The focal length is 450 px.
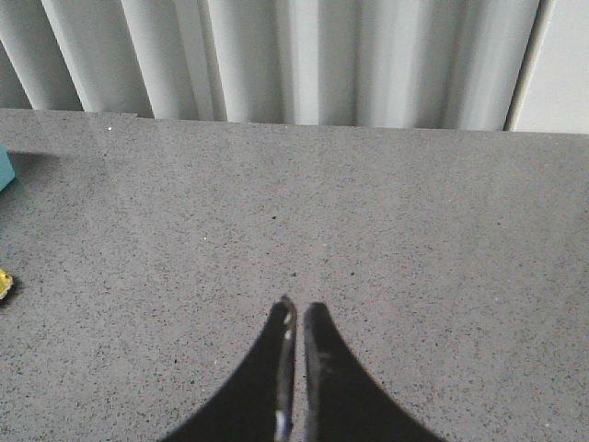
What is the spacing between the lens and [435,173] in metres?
0.58

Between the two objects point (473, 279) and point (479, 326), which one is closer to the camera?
point (479, 326)

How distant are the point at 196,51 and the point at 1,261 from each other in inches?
14.59

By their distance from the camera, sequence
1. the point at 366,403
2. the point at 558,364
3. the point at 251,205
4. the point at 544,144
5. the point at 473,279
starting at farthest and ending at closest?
the point at 544,144 > the point at 251,205 > the point at 473,279 > the point at 558,364 > the point at 366,403

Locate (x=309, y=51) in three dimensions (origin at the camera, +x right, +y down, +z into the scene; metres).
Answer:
(0.016, -0.219, 0.619)

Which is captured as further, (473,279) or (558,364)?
(473,279)

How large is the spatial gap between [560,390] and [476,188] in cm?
25.6

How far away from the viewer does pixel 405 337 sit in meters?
0.40

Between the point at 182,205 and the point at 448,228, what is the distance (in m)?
0.32

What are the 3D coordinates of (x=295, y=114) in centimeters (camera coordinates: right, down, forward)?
(-0.3, -14.9, 69.4)

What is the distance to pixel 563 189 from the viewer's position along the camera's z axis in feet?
1.77

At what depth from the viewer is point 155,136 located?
679mm

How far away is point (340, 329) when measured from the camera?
0.41m

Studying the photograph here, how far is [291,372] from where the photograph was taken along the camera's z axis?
0.263ft

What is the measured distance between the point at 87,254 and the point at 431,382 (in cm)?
37.5

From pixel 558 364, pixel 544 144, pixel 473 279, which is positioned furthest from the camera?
pixel 544 144

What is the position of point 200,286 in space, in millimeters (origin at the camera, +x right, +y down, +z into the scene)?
(-99, 77, 458)

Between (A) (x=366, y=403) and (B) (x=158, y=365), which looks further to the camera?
(B) (x=158, y=365)

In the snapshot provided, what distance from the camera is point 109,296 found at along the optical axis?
1.488 feet

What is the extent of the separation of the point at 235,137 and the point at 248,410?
2.035 feet

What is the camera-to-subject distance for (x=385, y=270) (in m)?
0.46

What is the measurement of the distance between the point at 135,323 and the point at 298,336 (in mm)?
377

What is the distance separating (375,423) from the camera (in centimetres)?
6.5
